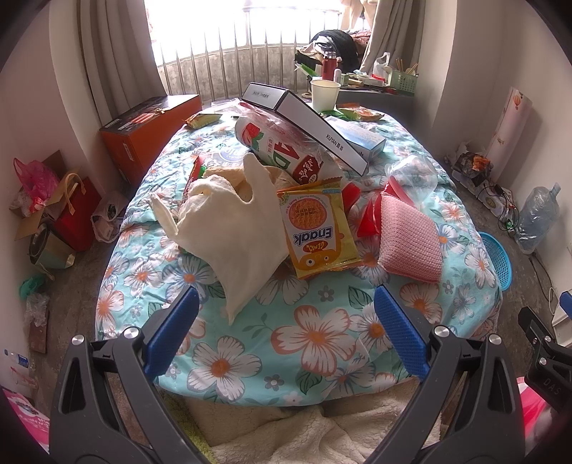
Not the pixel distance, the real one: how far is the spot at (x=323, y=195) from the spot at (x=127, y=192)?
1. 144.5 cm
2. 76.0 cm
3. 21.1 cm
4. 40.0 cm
1
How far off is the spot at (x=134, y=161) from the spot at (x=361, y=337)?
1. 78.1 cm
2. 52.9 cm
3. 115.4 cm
3
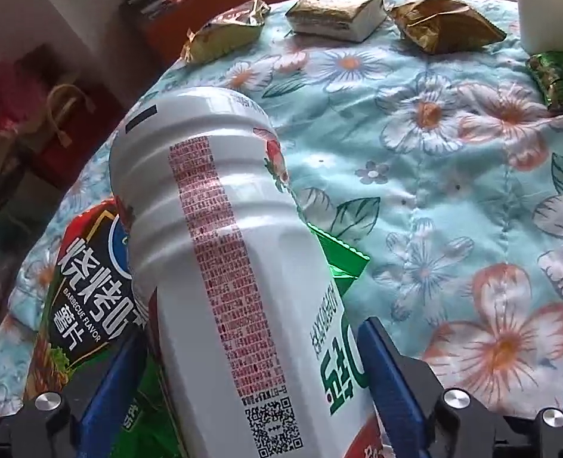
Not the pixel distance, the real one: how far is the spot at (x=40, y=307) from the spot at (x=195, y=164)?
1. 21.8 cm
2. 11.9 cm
1
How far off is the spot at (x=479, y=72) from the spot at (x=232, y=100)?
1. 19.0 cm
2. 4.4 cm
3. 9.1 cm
1
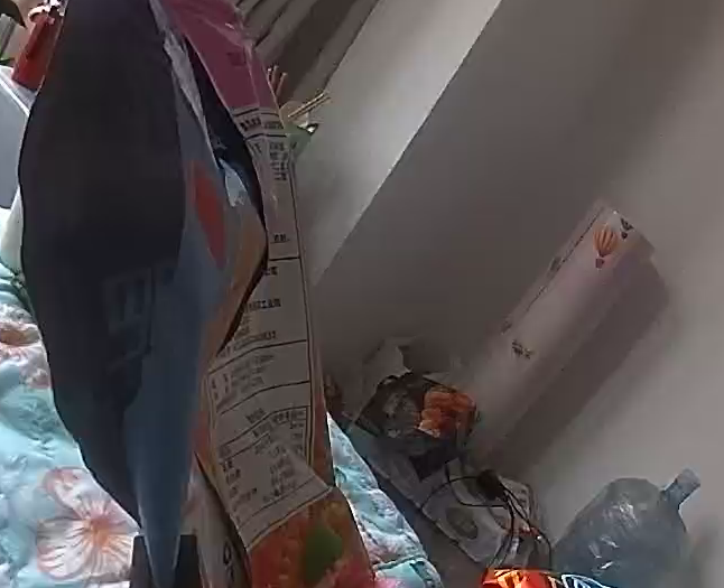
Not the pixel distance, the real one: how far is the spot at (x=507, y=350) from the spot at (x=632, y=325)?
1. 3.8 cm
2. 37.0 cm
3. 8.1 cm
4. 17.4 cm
2
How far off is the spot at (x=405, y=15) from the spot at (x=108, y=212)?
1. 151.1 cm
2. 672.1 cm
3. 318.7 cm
1
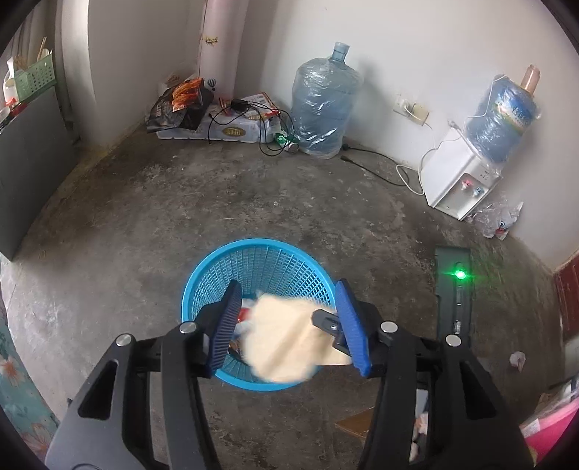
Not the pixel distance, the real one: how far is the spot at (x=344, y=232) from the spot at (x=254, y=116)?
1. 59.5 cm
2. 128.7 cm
1
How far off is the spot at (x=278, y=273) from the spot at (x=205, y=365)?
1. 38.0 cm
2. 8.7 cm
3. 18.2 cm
1
